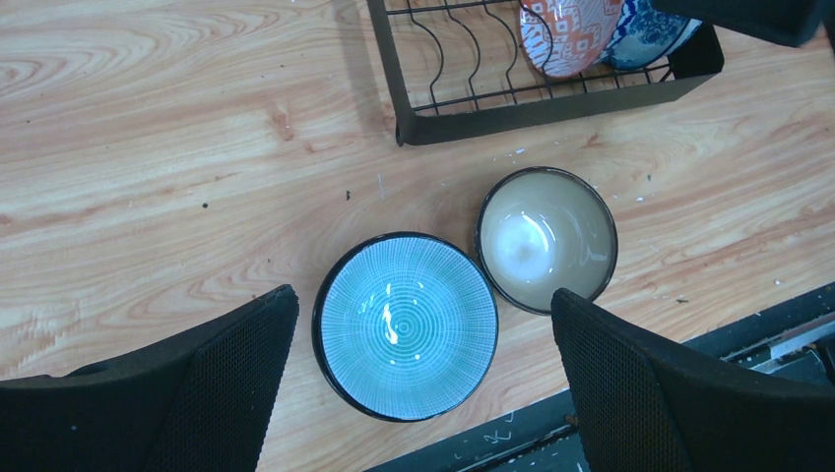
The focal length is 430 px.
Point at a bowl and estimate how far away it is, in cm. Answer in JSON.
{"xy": [404, 309], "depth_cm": 28.8}
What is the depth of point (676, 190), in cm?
41.1
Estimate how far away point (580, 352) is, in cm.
12.3
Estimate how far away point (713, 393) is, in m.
0.066
